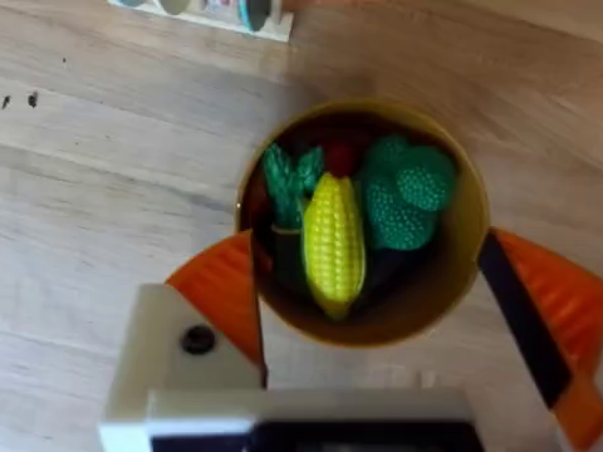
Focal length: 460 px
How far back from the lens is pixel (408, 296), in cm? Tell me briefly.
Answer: Looks like 29.2 centimetres.
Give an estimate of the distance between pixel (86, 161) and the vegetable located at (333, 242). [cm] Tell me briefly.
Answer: approx 19.8 centimetres
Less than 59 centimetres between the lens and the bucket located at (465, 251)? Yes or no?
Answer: Yes.
